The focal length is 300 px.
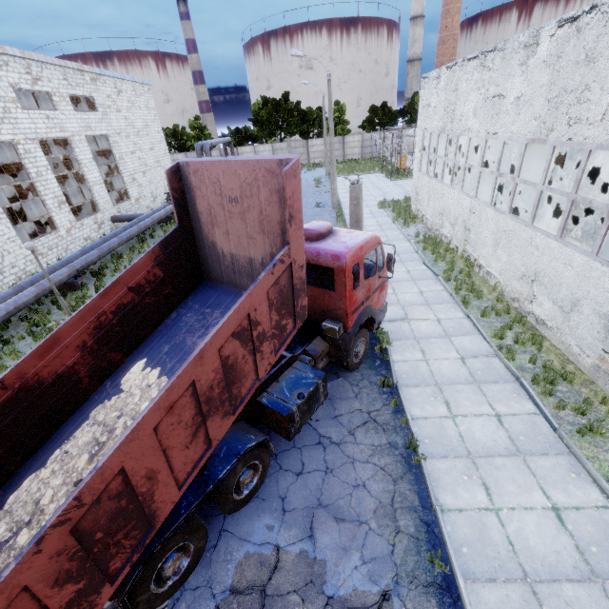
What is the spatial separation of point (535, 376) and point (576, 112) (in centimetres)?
674

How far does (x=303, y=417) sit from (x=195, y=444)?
8.68 feet

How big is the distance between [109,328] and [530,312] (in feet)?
38.8

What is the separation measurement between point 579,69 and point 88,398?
13.4 metres

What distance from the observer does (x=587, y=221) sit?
15133 millimetres

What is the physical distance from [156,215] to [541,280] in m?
24.0

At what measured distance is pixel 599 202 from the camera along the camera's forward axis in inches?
286

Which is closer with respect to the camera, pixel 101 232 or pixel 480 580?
pixel 480 580

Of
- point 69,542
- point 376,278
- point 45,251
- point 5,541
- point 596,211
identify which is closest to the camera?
point 69,542

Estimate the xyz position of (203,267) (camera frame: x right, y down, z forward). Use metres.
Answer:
(-2.34, -0.85, 7.04)

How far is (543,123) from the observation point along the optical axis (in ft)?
28.9

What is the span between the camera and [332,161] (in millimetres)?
22859

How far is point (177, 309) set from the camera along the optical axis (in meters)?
6.78

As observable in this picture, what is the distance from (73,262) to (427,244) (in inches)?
723

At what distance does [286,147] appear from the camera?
4959 cm

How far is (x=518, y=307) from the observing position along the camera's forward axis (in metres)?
10.6

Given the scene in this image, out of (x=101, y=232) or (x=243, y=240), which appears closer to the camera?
(x=243, y=240)

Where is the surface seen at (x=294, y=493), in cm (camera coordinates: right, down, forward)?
(-20, 376, 606)

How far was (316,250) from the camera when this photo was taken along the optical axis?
278 inches

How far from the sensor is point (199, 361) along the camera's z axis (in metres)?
3.84

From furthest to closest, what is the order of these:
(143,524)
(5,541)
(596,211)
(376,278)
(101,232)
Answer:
(101,232)
(596,211)
(376,278)
(5,541)
(143,524)

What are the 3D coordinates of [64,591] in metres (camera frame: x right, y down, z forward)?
(-2.49, 2.97, 3.15)

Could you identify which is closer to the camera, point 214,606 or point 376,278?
point 214,606
